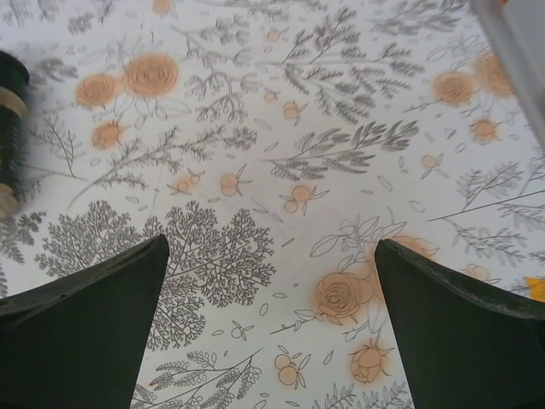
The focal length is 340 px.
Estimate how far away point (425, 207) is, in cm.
21.4
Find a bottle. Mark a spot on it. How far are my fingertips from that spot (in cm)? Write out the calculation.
Where the fingertips would meet: at (270, 246), depth ≈ 14.9 cm
Bottle: at (14, 74), depth ≈ 21.5 cm
Forward = object depth - fingertip depth = 21.5 - 14.9 = 6.6 cm
Right of the fingertips ≈ -16.7 cm
Down from the fingertips ≈ -10.2 cm
Total distance = √(forward² + right² + down²) = √(6.6² + (-16.7)² + (-10.2)²) = 20.7 cm
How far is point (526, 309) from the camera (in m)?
0.07
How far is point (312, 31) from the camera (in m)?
0.26
